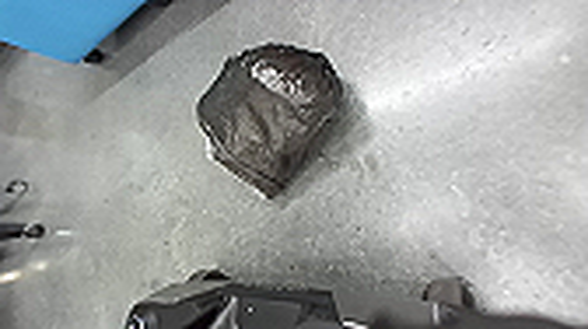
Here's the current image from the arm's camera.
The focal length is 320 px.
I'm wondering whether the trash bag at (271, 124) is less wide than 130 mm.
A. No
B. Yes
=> A
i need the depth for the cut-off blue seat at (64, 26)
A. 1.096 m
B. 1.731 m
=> A
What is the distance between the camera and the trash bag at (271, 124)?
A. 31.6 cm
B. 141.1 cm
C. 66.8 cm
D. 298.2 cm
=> C
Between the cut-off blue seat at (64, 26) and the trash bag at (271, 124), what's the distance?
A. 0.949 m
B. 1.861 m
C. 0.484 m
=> A
